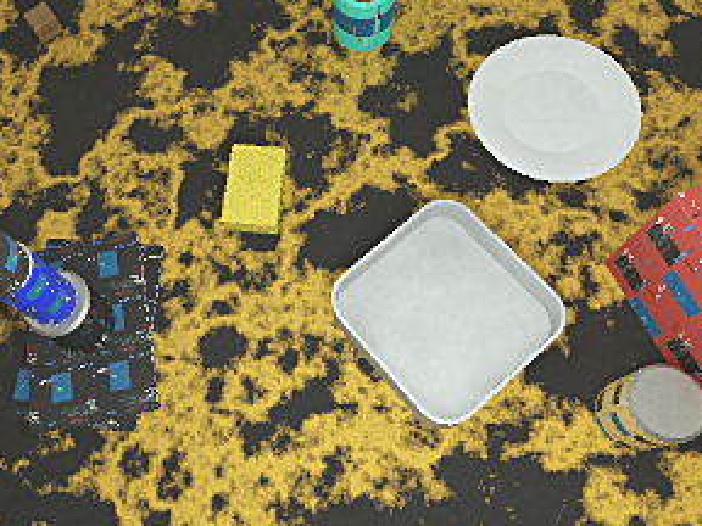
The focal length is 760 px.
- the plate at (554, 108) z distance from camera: 39.6in.
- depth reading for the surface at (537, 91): 39.9in.
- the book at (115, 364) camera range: 34.7in.
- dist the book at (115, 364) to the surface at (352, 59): 20.0in.
